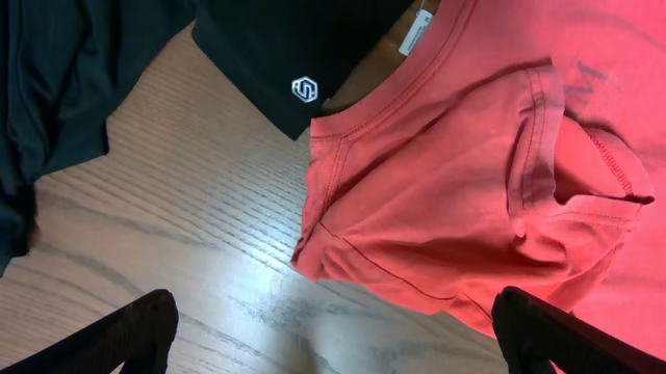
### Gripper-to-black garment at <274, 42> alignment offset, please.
4.1cm left, then 6.0cm up.

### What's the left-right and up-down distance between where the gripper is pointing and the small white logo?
2.1cm left, then 3.2cm up.

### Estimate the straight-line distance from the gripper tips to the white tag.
21.1cm.

